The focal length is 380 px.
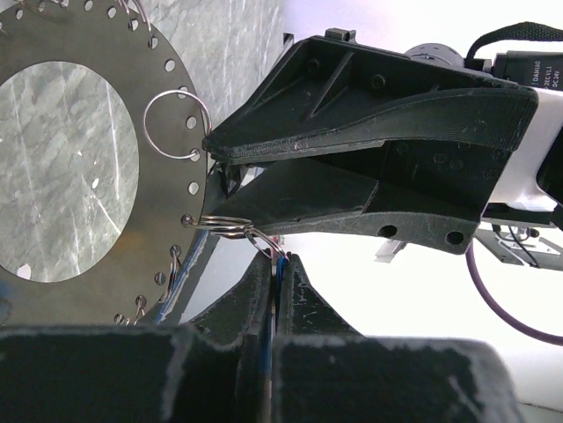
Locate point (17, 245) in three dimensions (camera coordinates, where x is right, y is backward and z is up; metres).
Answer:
(-0.157, -0.230, -0.020)

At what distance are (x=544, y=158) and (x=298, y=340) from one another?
0.181m

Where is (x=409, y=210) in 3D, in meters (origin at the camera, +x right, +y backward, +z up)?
(0.058, -0.169, 0.001)

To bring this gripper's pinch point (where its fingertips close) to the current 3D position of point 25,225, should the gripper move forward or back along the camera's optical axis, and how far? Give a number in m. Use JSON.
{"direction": "forward", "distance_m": 0.084}

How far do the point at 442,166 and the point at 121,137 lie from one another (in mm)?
243

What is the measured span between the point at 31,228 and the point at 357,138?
210 mm

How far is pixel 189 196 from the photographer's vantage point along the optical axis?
0.420 ft

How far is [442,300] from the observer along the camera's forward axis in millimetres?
1295

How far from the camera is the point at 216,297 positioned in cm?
62.1

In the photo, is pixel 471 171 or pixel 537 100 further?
pixel 471 171

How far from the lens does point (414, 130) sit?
14.3 centimetres

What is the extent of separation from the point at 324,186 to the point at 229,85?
1.193 feet

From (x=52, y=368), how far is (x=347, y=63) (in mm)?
154

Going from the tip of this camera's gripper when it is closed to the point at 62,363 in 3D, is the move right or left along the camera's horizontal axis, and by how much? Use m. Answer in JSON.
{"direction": "left", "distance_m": 0.019}

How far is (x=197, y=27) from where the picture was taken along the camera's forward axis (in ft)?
1.256

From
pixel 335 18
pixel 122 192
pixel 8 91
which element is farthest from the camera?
pixel 335 18

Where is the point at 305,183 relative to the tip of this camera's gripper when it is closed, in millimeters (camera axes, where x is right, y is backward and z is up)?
(11, -26, 31)

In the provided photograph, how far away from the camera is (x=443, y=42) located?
66.7cm

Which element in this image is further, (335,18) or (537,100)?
(335,18)

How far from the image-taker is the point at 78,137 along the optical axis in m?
0.259

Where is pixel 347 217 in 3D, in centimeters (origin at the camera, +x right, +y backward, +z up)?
(2.8, -16.2, -0.2)

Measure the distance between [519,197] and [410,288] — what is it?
3.988ft

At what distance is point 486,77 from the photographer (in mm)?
147

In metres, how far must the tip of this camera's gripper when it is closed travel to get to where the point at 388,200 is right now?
0.059

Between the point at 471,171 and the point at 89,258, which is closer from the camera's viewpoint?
the point at 471,171

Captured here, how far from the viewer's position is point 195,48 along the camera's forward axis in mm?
389

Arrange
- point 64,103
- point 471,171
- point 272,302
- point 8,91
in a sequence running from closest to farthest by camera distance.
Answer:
point 272,302 → point 471,171 → point 8,91 → point 64,103
